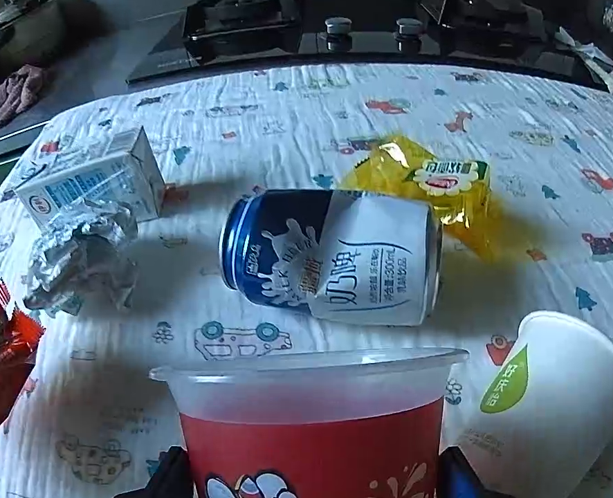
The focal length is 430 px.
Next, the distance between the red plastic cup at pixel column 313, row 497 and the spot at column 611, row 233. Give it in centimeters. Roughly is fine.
Around 32 cm, point to point.
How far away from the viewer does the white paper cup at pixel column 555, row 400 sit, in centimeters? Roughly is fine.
I'd say 13 cm.
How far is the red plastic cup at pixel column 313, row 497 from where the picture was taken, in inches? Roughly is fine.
3 in.
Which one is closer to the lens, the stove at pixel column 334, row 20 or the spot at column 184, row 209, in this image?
I'd say the spot at column 184, row 209.
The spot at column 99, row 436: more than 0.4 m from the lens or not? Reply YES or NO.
NO
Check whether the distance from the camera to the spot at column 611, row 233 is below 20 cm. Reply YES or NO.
NO
